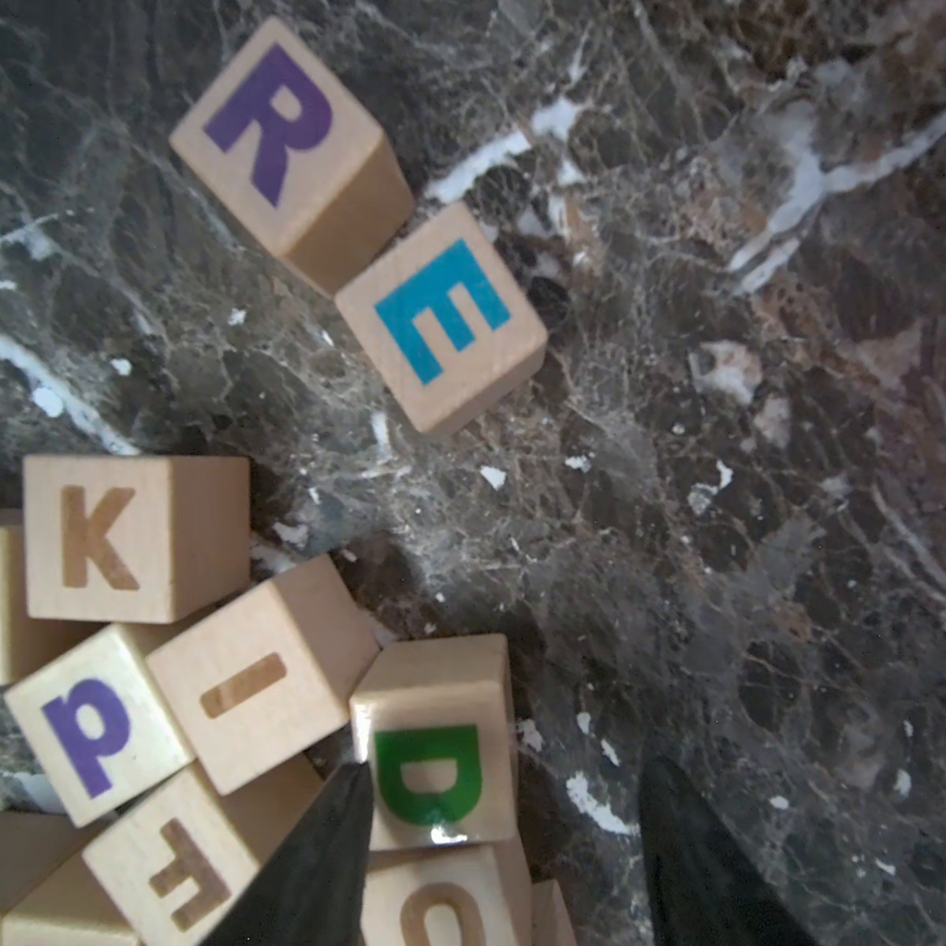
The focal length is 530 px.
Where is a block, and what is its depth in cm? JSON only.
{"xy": [281, 143], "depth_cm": 9.6}
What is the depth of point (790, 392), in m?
0.122
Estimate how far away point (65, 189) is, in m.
0.128
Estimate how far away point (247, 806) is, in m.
0.108
